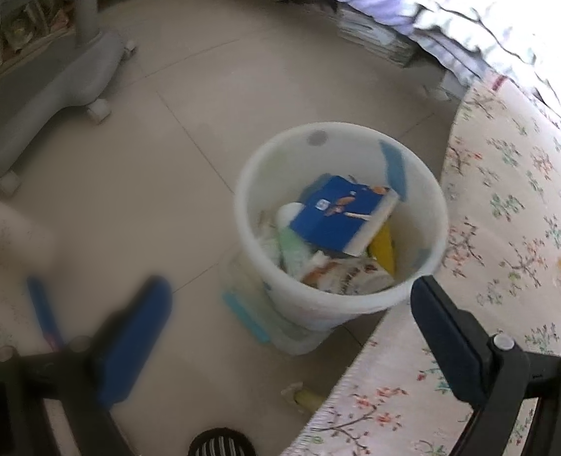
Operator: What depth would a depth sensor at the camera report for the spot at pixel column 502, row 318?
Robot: Approx. 0.197 m.
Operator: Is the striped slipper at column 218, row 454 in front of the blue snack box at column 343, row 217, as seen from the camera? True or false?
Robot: False.
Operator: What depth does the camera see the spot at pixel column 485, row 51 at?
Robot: Approx. 0.357 m.
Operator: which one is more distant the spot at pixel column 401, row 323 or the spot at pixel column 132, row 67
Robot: The spot at pixel column 132, row 67.
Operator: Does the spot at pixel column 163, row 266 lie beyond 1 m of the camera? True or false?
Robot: False.
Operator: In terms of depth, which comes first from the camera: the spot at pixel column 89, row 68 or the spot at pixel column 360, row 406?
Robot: The spot at pixel column 360, row 406.
